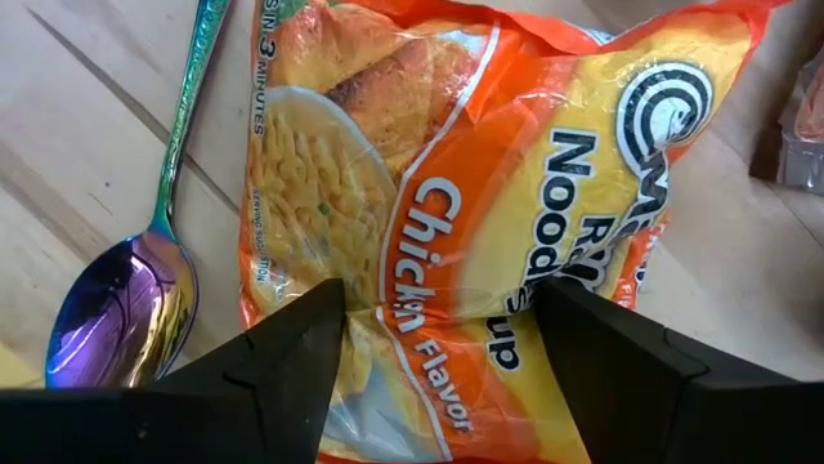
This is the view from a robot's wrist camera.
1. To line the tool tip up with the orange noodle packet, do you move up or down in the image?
Up.
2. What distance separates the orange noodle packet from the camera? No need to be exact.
Around 81 mm.
